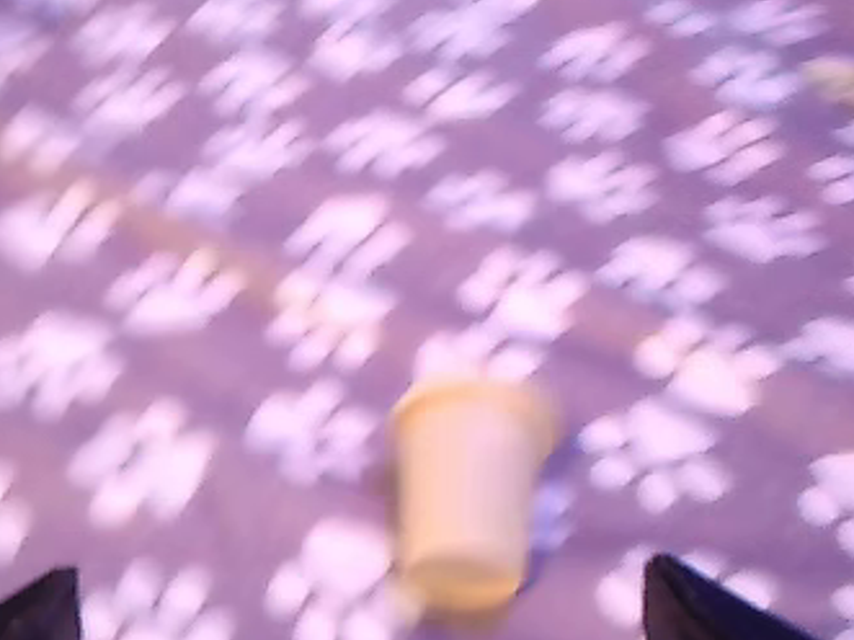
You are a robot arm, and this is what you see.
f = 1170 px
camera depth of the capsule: 24 centimeters.
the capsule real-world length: 5 centimeters.
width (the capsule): 3 centimeters.
